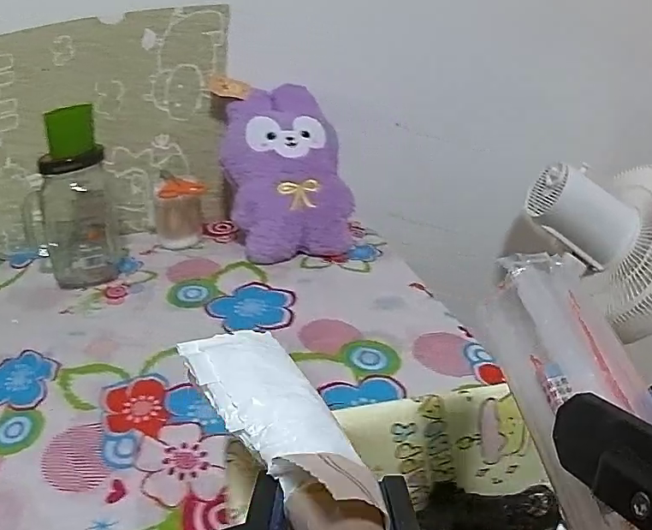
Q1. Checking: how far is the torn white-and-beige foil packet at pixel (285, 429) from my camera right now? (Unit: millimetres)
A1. roughly 120 mm

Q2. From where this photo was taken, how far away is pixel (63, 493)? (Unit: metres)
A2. roughly 0.278 m

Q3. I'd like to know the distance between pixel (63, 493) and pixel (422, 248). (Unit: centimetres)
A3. roughly 63.9 cm

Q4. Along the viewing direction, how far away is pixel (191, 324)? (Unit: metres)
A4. roughly 0.458 m

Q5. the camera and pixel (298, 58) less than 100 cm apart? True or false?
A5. true

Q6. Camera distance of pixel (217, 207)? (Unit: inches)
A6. roughly 27.0 in

